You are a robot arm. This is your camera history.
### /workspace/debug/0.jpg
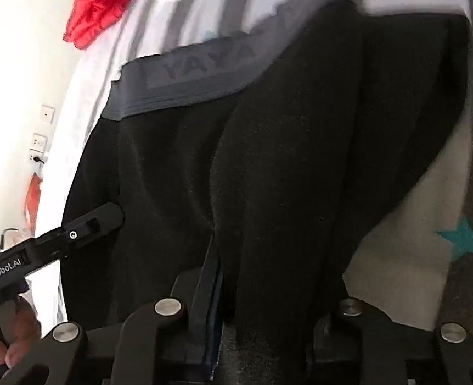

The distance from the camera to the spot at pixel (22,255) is 17.1cm.
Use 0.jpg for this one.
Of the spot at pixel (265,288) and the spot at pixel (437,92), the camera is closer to the spot at pixel (265,288).
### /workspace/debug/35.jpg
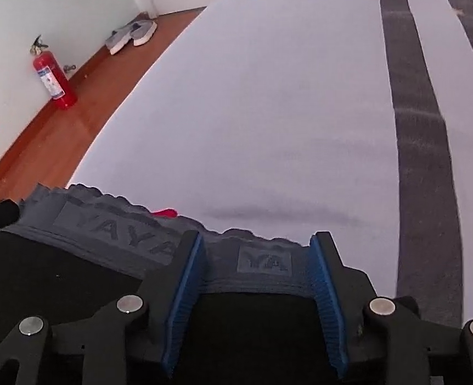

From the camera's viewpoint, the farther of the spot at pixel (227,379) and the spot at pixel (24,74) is the spot at pixel (24,74).
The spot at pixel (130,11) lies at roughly 183.9cm from the camera.
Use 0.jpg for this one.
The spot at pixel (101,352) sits 7.0cm from the camera.
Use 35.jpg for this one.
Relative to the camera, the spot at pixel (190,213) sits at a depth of 24.1cm.
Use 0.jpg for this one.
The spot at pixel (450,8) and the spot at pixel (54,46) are 202.6cm apart.
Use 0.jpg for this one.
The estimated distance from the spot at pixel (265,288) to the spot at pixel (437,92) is 9.7cm.
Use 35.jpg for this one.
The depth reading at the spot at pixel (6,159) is 124.3cm.
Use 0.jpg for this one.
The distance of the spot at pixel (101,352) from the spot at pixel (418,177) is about 12.6cm.
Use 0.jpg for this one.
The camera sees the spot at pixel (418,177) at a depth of 12.3cm.
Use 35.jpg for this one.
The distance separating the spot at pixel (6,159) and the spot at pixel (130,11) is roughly 120.5cm.
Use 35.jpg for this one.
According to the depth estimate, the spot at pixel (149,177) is 27.6cm from the camera.
